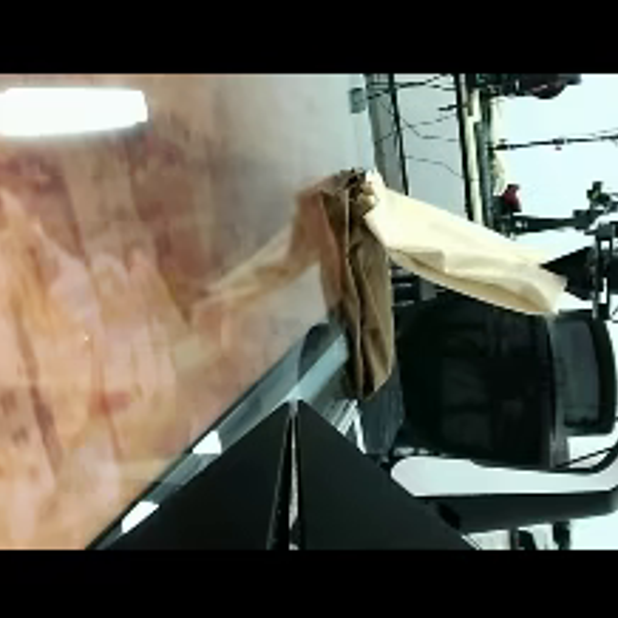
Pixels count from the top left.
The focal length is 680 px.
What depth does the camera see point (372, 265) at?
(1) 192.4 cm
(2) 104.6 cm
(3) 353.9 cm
2
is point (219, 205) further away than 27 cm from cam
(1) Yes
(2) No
1
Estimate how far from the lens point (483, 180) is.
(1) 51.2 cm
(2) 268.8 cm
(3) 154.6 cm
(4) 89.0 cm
2
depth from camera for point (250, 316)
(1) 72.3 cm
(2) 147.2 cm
1
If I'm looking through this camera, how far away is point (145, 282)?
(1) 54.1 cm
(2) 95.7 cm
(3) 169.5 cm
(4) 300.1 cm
1
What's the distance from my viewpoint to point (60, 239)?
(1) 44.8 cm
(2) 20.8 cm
1
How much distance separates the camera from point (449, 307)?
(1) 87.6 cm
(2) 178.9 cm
2
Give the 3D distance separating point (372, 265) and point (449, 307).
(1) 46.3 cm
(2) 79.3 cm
2
